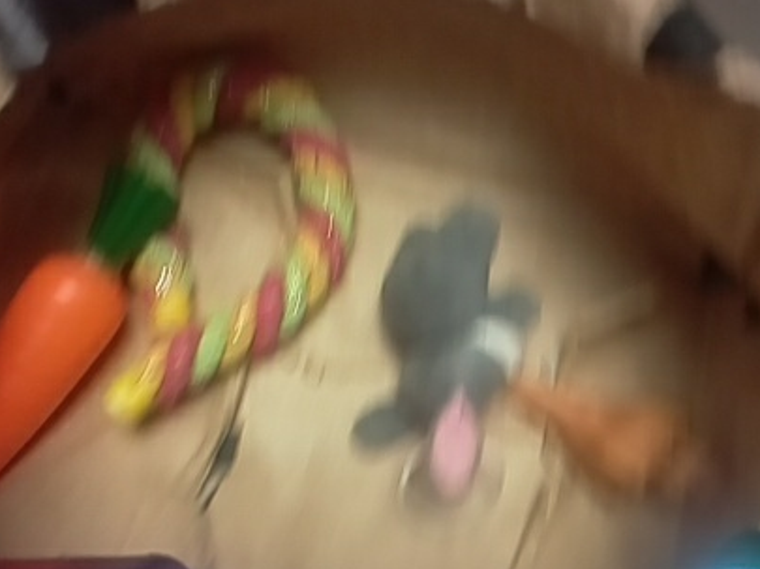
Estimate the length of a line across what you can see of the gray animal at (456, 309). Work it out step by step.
Real size ≈ 7.7 cm
Edges: (405, 435), (494, 219)
Size in pixels = √((494 − 405)² + (435 − 219)²) = 234 px
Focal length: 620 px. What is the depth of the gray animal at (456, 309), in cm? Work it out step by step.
Distance from the camera = focal length × real size ÷ size in pixels = 620 × 7.7 ÷ 234 = 20.4 cm
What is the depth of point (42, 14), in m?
0.124
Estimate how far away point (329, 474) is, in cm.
20.6
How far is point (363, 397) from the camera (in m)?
0.212
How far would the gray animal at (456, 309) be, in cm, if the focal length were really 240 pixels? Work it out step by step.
Distance from the camera = focal length × real size ÷ size in pixels = 240 × 7.7 ÷ 234 = 7.9 cm
